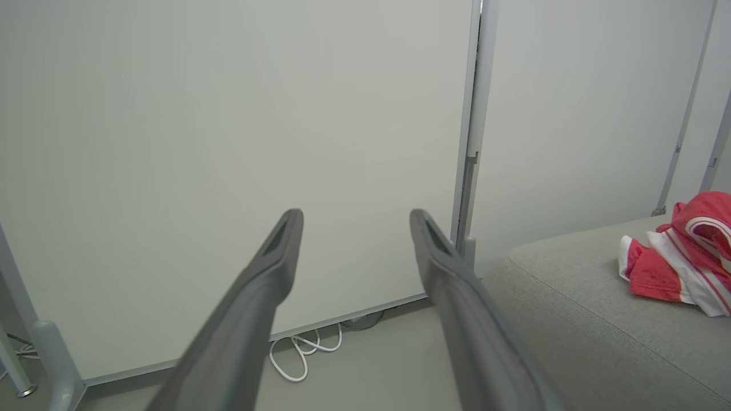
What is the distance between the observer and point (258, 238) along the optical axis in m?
0.623

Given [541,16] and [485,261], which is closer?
[541,16]

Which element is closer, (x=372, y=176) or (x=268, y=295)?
(x=268, y=295)

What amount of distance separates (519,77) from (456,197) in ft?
1.204

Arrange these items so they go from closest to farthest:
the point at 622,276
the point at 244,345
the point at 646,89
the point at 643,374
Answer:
the point at 244,345 → the point at 643,374 → the point at 622,276 → the point at 646,89

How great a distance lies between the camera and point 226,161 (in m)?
0.556

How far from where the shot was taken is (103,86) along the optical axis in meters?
0.452

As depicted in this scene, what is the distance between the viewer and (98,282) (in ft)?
1.741

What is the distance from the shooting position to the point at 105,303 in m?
0.546

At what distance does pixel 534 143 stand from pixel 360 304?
70.5 centimetres

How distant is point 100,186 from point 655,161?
5.890 feet

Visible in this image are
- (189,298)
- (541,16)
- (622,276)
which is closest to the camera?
(622,276)

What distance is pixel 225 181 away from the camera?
1.857 feet

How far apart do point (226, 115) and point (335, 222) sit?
0.330m

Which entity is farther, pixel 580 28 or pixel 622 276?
pixel 580 28

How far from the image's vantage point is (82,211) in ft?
1.605

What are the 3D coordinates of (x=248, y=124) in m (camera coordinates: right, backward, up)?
(-0.232, -0.552, 0.144)

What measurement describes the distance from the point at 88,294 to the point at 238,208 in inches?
13.27

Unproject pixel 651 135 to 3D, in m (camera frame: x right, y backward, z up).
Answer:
(1.118, -1.045, 0.240)

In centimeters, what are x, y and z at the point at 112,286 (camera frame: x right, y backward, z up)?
(-51.0, -54.2, -18.2)

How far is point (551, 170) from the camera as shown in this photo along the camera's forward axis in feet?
2.959

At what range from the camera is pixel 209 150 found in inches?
21.26

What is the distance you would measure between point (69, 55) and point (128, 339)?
1.853 ft
